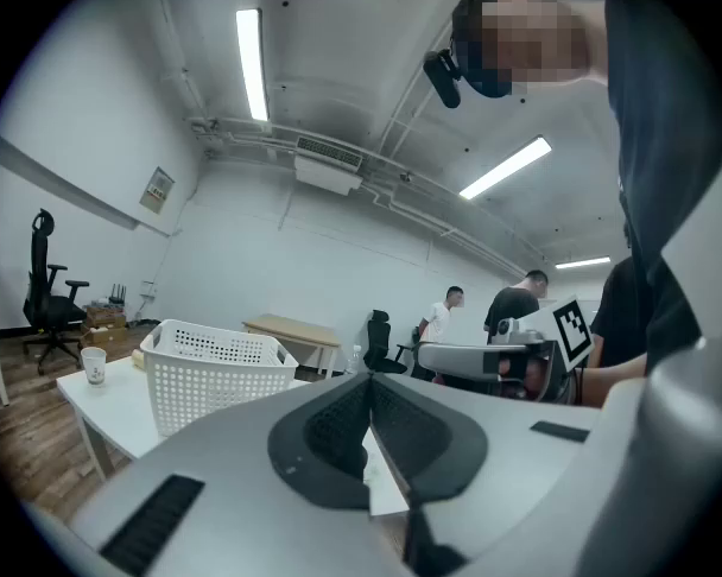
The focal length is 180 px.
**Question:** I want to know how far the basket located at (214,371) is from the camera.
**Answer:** 0.29 metres

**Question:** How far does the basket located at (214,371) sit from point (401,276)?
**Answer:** 2.99 metres

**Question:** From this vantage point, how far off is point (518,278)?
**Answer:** 3.98 metres

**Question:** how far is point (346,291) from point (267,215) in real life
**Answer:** 1.77 metres

